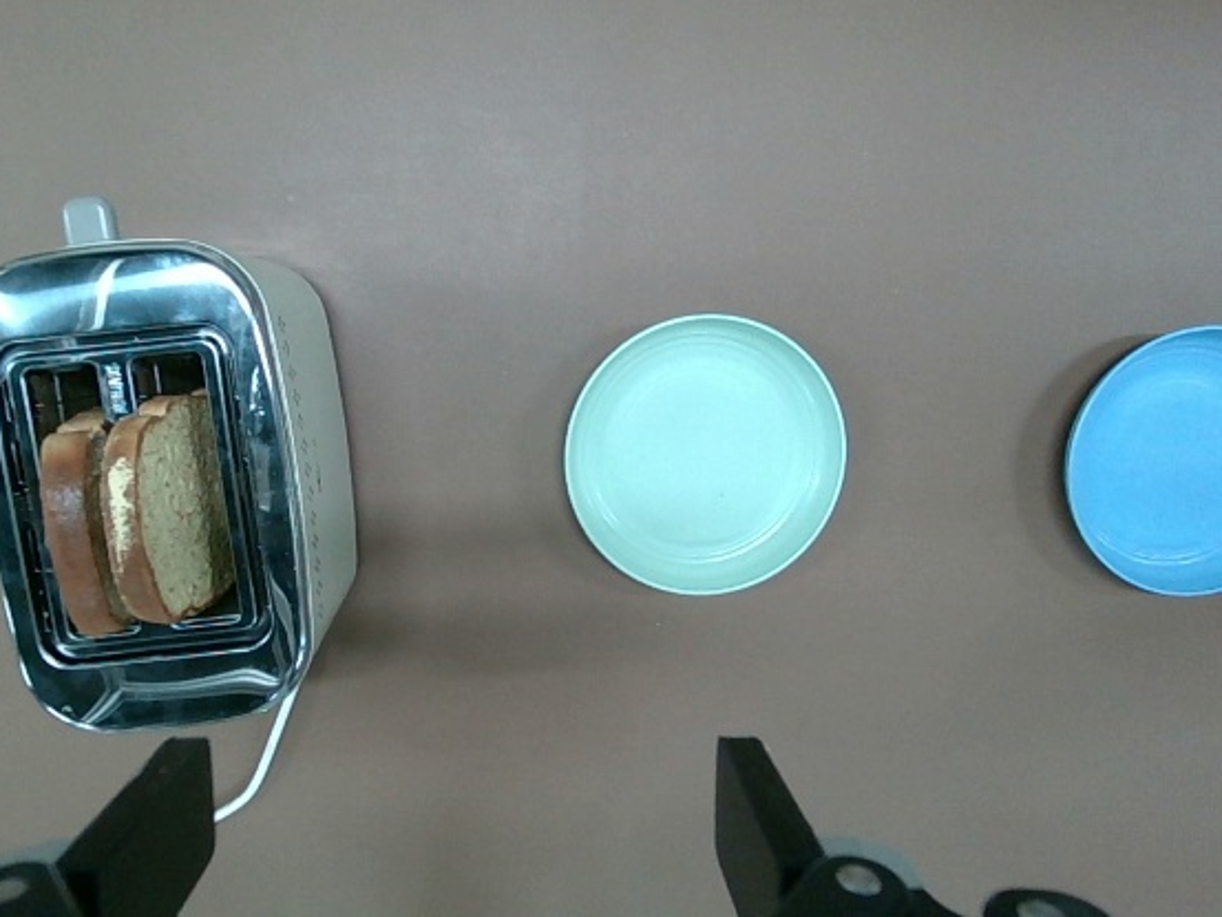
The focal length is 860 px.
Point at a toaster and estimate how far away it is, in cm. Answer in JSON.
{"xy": [109, 323], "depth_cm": 41.0}
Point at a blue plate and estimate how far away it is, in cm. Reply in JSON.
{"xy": [1145, 443], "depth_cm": 62.4}
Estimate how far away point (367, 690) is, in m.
0.633
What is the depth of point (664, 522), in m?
0.620
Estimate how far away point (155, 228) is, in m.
0.583
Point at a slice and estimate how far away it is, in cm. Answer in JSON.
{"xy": [69, 456], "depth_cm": 38.7}
